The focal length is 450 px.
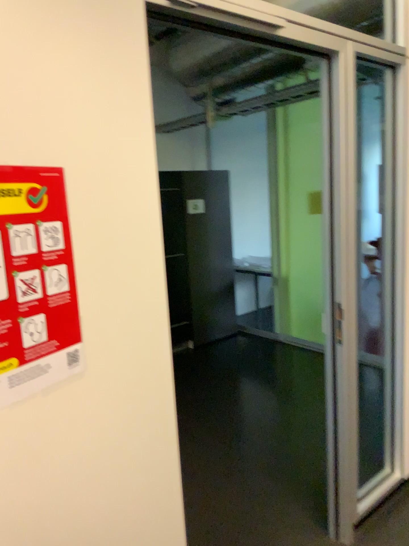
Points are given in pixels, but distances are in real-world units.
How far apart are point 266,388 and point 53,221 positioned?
10.6 feet

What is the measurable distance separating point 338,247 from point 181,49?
2320 mm

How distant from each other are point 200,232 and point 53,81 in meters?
3.84

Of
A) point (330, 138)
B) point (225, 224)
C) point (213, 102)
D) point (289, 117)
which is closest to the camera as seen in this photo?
point (330, 138)

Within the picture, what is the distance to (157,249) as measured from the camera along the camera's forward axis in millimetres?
1140

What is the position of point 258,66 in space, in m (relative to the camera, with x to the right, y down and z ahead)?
(0.38, -1.41, 3.17)

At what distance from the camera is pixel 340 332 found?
1885 millimetres

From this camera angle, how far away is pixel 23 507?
0.82m

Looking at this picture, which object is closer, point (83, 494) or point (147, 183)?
point (83, 494)

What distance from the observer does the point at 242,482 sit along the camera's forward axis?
2.54 meters

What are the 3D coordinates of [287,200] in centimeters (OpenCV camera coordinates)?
(87, -69, 465)

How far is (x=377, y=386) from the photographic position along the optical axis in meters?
2.07

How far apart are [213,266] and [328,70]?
10.5 feet

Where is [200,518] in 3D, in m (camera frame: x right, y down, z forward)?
(-0.02, 1.25, 2.24)

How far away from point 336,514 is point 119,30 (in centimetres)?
206

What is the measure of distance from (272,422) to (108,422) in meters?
2.44

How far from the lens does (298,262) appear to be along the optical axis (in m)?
4.70

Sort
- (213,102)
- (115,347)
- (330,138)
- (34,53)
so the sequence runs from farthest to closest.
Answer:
(213,102)
(330,138)
(115,347)
(34,53)

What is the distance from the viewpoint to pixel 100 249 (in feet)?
3.22

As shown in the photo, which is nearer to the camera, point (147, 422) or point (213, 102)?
point (147, 422)

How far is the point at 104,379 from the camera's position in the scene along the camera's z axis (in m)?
1.01

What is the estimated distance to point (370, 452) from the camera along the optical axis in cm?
205

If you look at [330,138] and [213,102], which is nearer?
[330,138]
